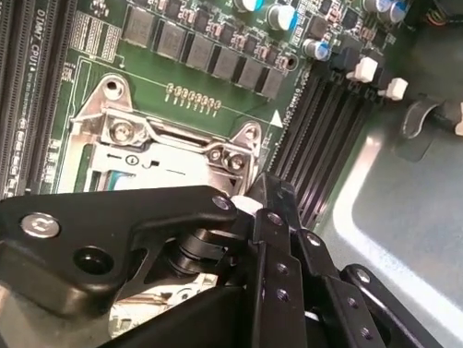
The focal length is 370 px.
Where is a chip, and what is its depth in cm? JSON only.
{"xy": [139, 26], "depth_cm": 11.2}
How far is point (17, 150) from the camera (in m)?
0.118
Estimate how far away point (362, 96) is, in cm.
15.7
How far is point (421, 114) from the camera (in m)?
0.161
